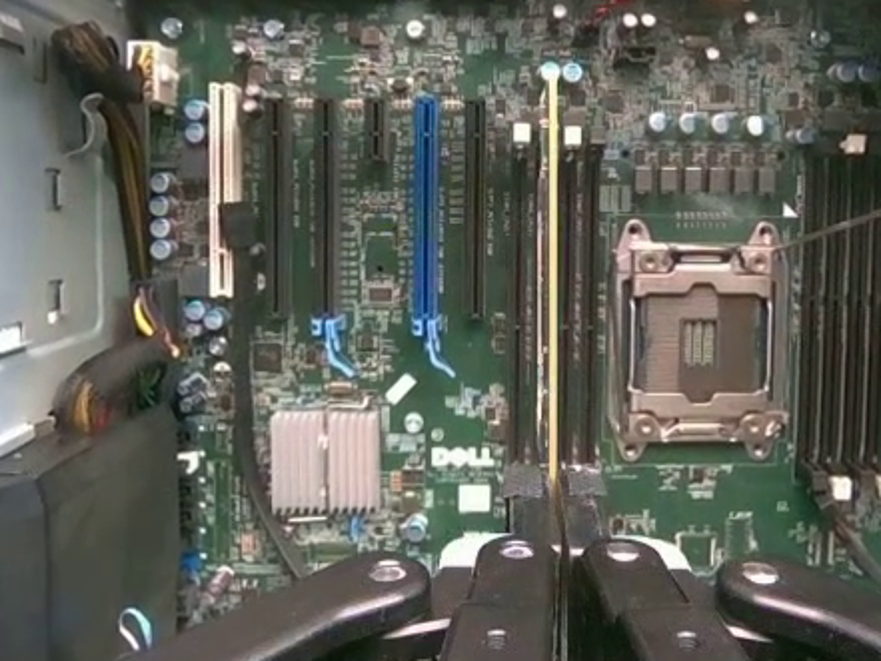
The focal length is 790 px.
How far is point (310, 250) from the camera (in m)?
0.329
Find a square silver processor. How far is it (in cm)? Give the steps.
Location: (696, 344)
Opposite edges: (697, 246), (697, 442)
Span in the image = 442 - 246 = 196 px
Real span ≈ 8.3 cm
Distance from the camera = focal length · real span / span in the image = 790 · 8.3 / 196 = 33.5 cm
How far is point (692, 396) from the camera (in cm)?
33.3
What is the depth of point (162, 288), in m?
0.314
